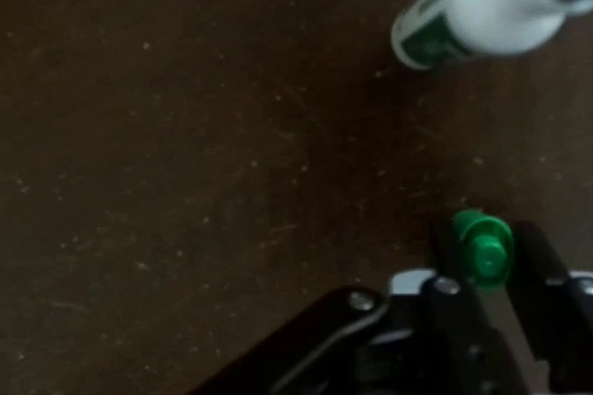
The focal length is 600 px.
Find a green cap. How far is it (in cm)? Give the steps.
Pixel: (485, 235)
Opposite edges: (477, 210), (500, 286)
Apparent span = sqrt((500 - 477)**2 + (286 - 210)**2) = 79 px
Physical span ~ 2.1 cm
Distance = focal length * physical span / apparent span = 600 * 2.1 / 79 = 15.9 cm
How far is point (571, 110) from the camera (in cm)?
18.0
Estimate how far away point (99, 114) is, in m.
0.17
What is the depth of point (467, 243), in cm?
15.8
